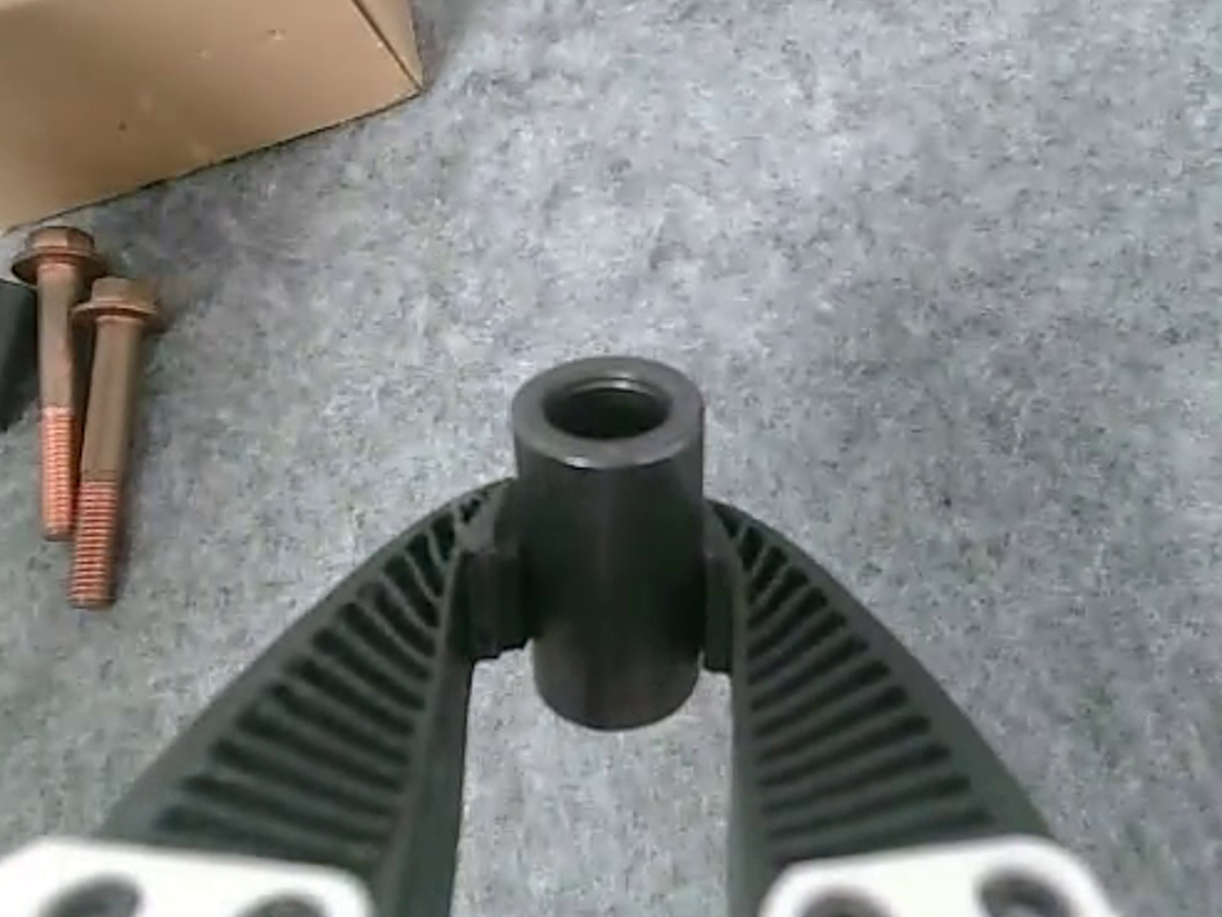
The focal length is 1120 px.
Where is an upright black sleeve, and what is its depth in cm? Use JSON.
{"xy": [609, 590], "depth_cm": 11.2}
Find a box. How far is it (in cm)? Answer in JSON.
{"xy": [135, 26], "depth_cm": 23.7}
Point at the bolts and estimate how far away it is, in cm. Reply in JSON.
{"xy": [110, 418], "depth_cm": 25.4}
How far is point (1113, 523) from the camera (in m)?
0.22
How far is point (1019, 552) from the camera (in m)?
0.22
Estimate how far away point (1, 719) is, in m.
0.24
